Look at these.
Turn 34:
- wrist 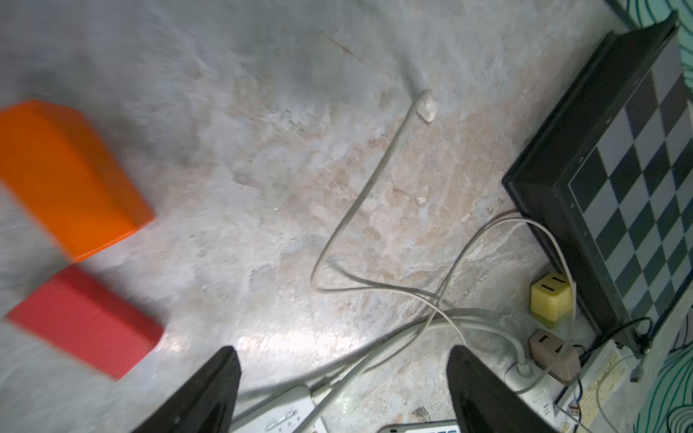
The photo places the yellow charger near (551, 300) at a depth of twenty-seven centimetres.
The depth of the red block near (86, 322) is thirteen centimetres.
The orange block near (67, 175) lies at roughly eleven centimetres from the camera.
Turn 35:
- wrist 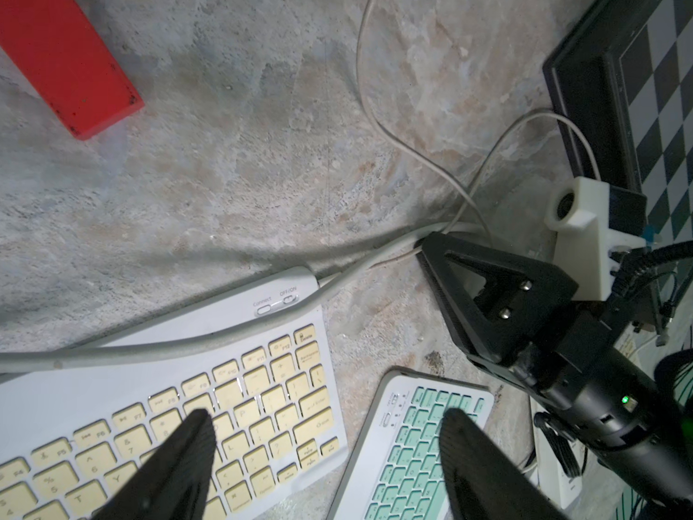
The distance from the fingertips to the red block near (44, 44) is sixteen centimetres.
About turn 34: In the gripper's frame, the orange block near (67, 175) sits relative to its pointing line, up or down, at six centimetres up.
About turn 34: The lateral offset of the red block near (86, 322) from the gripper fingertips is fourteen centimetres left.
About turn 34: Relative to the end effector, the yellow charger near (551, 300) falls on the right.
